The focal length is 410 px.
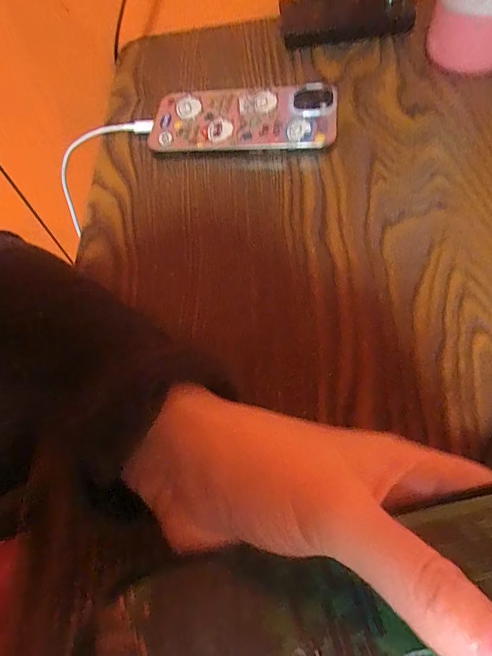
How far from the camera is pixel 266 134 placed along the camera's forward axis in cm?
29.5

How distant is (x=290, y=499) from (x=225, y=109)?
29.1cm

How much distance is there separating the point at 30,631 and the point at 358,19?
467mm

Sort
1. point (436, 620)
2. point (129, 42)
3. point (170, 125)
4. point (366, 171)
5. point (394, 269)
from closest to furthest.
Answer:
1. point (436, 620)
2. point (394, 269)
3. point (366, 171)
4. point (170, 125)
5. point (129, 42)

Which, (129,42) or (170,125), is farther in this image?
(129,42)

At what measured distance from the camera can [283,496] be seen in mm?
110

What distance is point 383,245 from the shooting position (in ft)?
0.828

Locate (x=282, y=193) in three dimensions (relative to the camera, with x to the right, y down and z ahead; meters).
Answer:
(0.025, -0.092, 0.280)

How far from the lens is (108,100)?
15.24 inches

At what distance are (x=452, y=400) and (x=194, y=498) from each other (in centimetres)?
14.4

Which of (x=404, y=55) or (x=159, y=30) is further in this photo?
(x=159, y=30)

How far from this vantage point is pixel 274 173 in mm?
292

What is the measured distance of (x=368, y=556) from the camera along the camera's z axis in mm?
101

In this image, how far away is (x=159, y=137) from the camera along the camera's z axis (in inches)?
12.07

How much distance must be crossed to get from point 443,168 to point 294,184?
0.101 metres

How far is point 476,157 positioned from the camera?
0.282 meters

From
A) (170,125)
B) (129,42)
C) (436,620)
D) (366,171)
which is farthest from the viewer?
(129,42)

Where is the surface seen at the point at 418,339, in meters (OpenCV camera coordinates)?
(0.094, 0.006, 0.223)

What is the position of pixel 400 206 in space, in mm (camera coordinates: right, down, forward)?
(100, -79, 263)

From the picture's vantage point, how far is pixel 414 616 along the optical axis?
94 mm

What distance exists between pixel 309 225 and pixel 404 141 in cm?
10.1
